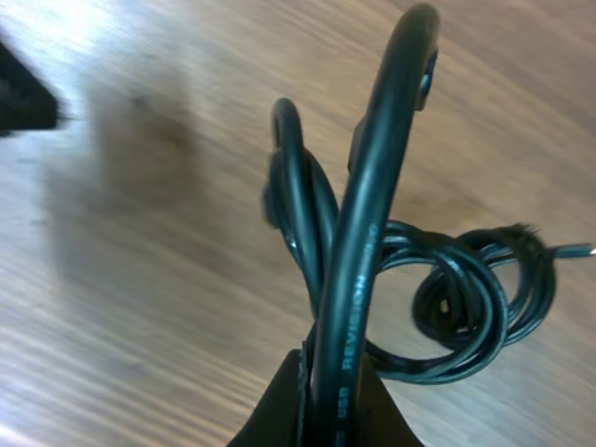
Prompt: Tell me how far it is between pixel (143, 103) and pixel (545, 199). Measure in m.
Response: Around 0.299 m, point to point.

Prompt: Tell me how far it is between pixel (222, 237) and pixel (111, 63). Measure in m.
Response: Around 0.138 m, point to point.

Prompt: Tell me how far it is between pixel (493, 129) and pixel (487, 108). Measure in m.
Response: Around 0.017 m, point to point.

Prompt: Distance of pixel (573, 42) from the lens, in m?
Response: Close to 0.300 m.

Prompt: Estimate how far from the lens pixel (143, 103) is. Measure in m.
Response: That's 0.278 m.

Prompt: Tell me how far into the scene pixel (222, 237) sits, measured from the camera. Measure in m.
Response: That's 0.277 m.

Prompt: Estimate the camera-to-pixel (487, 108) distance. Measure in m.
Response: The depth is 0.293 m.

